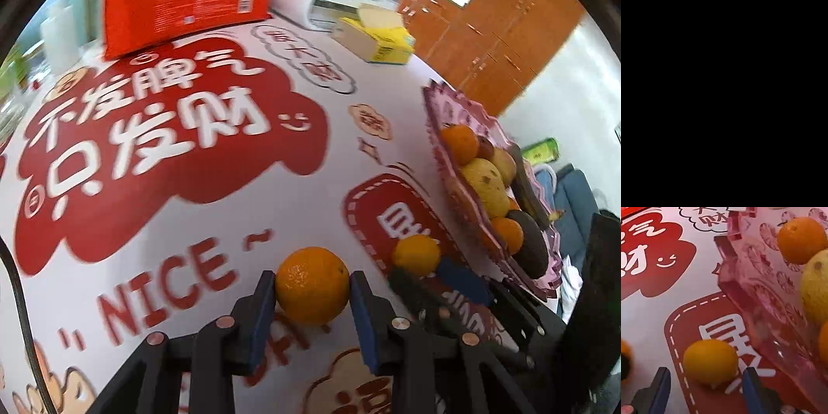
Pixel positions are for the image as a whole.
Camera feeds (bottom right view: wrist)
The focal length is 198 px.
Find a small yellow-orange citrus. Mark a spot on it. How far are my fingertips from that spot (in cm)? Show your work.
Where the fingertips would meet: at (707, 374), depth ≈ 12.9 cm
Small yellow-orange citrus: at (710, 361), depth ≈ 11.9 cm
Ahead = object depth − fingertip depth = 11.9 − 12.9 = -1.0 cm
Right of the fingertips ≈ 0.2 cm
Down from the fingertips ≈ -1.2 cm
Straight-line distance = √(ahead² + right² + down²) = √((-1.0)² + 0.2² + (-1.2)²) = 1.6 cm
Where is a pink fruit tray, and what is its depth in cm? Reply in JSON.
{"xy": [747, 292], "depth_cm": 9.2}
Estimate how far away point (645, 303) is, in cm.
19.4
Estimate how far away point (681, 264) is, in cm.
22.5
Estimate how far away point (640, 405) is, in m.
0.081
